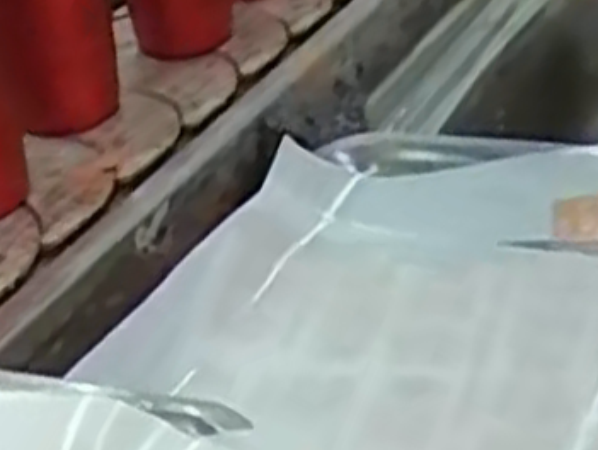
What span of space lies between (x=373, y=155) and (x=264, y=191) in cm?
7.2

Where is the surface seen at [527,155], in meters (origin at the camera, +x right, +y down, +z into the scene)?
(0.131, -0.040, 0.706)

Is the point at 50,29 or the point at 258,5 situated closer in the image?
the point at 50,29

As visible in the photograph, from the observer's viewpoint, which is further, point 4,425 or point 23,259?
point 23,259

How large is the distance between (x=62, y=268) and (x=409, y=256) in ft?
0.619

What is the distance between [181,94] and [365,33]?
0.172m

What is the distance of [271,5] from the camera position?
95.4cm

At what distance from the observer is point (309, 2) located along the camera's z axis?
3.094 ft

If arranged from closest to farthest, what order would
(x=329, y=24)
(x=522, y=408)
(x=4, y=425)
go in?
(x=4, y=425), (x=522, y=408), (x=329, y=24)

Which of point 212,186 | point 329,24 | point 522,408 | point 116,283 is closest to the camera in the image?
point 522,408

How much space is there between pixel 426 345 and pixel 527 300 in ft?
0.210

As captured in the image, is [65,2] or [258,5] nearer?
[65,2]

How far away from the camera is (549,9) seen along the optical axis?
3.392 ft

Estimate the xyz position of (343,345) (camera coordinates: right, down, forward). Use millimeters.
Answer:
(21, 58, 599)

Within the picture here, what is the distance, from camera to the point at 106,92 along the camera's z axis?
0.810m

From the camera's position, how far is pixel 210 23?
0.912 m

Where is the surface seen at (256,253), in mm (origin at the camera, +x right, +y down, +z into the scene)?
(-24, 16, 690)

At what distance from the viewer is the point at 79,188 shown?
733 mm

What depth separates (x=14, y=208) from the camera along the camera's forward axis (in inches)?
28.31

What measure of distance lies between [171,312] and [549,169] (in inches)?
9.23

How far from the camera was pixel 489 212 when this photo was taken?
69.2 cm

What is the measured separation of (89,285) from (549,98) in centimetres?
47.9

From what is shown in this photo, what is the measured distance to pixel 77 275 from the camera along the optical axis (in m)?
0.633
